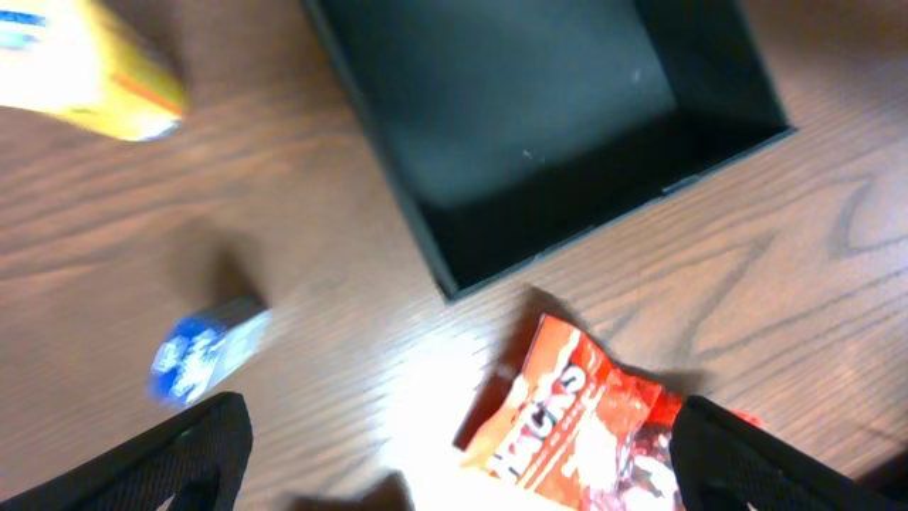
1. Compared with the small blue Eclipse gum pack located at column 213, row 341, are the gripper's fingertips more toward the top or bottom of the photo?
The gripper's fingertips are nearer the bottom of the photo than the small blue Eclipse gum pack located at column 213, row 341.
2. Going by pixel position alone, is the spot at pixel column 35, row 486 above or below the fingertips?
In the photo, the spot at pixel column 35, row 486 is below the fingertips.
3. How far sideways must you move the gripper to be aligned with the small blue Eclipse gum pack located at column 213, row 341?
Close to 0.11 meters to the left.
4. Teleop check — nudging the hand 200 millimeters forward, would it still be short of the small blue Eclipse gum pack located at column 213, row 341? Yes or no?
No
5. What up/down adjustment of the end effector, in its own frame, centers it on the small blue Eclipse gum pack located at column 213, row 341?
You'd move 0.05 meters down.
